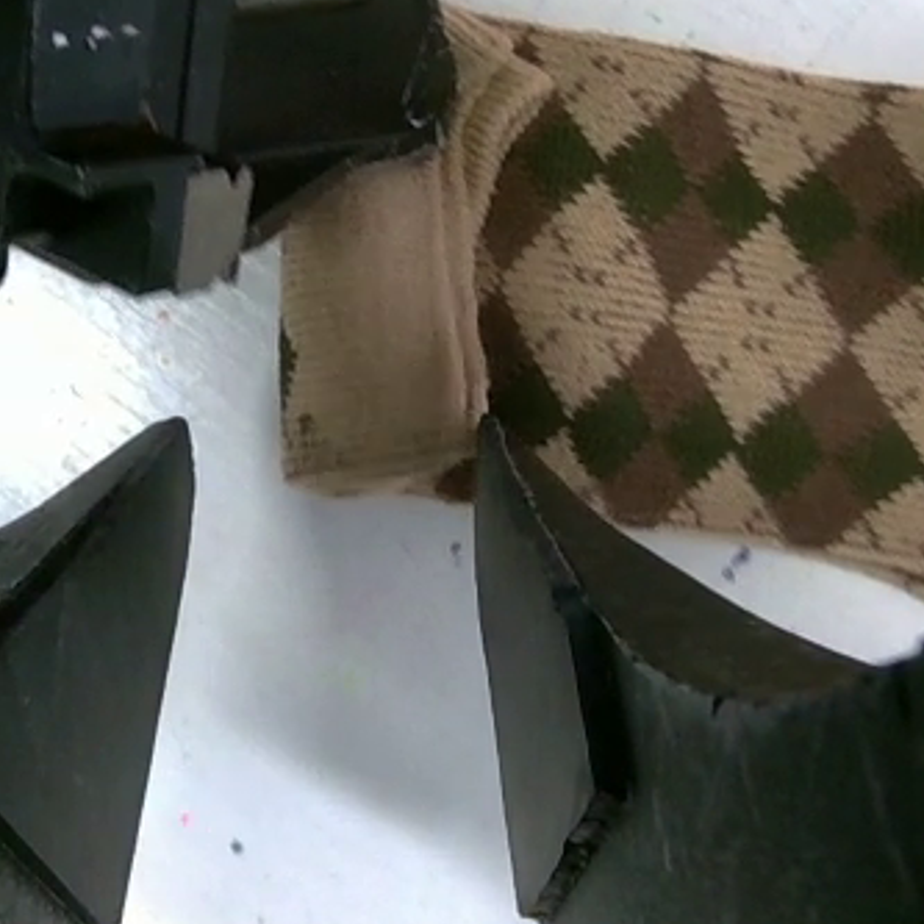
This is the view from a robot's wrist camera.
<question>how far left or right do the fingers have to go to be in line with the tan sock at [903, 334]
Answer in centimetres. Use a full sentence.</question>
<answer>The left/right displacement of the tan sock at [903, 334] relative to the tool tip is 8.9 centimetres to the right.</answer>
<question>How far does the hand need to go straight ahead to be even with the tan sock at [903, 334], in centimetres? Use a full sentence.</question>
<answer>Along where the gripper points, the separation between its tips and the tan sock at [903, 334] is 2.6 centimetres.</answer>
